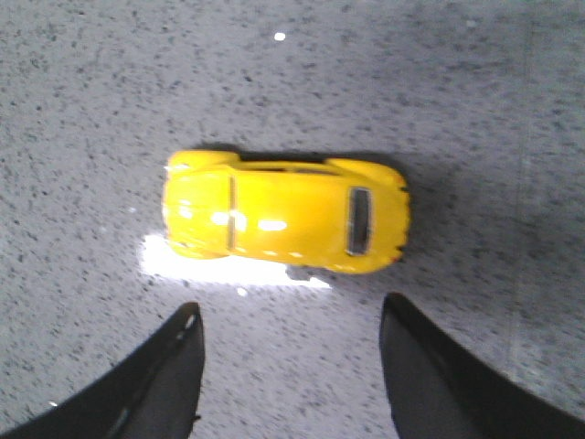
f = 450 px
### How far into the scene is the surface at column 447, row 230, counting from the camera in meters? Format: JSON
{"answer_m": 0.198}

### The surface at column 348, row 215 is less than 0.29m from camera, true? Format: JSON
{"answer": true}

### Camera-to-surface at column 417, row 39 range in meters? Format: JSON
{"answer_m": 0.194}

### How far does the surface at column 368, row 209 lie from the point of view of this shot in meters? Format: JSON
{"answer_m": 0.174}

### distance from the surface at column 127, row 156 to the surface at column 348, row 215 in meters? Format: JSON
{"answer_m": 0.113}

### What depth does the camera see the surface at column 40, row 278 at in meters? Format: JSON
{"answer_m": 0.226}

### For this image, determine the depth of the surface at column 528, row 193. In meters, please. Format: JSON
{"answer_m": 0.192}

### Camera-to-surface at column 127, row 156 range in meters? Format: JSON
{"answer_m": 0.216}

